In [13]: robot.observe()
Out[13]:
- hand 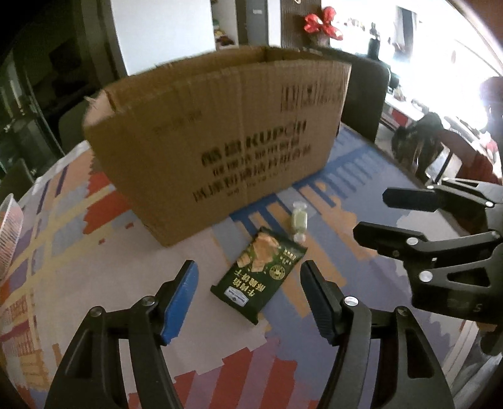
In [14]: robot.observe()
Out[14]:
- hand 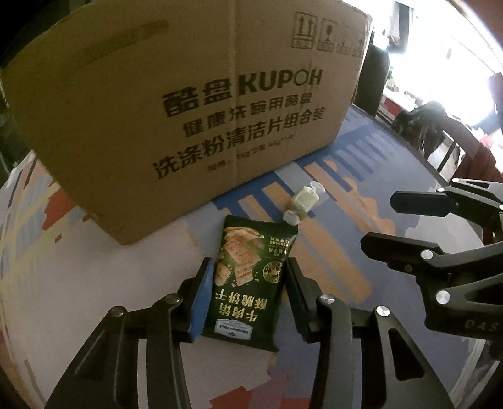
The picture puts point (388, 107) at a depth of 125.3 cm.
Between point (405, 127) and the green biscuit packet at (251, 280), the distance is 57.7 cm.
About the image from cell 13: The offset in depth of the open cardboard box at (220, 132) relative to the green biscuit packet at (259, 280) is -3.6 cm.
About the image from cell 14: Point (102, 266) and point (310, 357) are 16.6 cm apart.
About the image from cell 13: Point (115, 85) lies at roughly 14.5 cm from the camera.
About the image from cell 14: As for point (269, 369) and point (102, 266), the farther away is point (102, 266).
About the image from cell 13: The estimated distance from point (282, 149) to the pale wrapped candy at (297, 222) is 7.4 cm.
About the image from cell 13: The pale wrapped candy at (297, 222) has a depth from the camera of 19.3 cm.
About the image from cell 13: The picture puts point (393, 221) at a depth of 19.9 cm.
